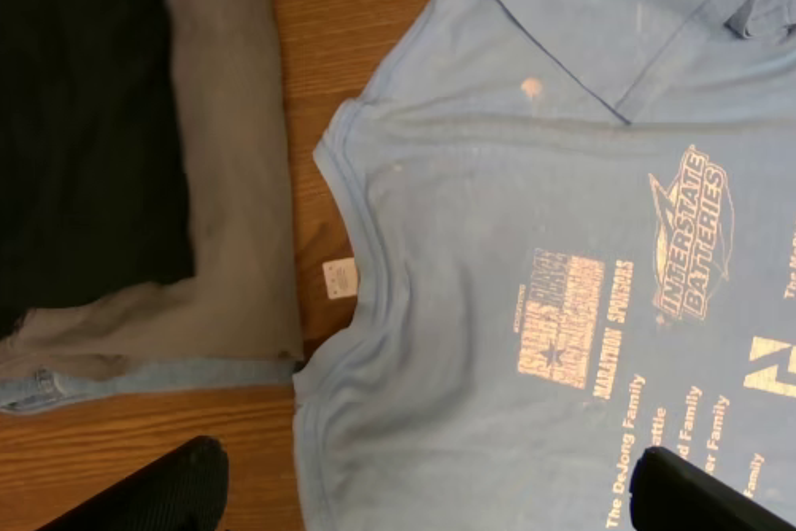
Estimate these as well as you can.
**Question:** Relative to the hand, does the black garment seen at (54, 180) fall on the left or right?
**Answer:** left

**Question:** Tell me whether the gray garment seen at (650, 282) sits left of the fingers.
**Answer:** No

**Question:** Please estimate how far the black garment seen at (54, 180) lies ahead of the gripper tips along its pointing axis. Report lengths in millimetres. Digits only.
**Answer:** 191

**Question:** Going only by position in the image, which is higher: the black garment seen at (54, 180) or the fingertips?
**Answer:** The black garment seen at (54, 180)

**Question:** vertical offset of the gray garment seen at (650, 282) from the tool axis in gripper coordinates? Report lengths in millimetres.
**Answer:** down: 90

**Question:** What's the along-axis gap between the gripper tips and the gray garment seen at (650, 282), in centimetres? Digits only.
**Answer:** 26.1

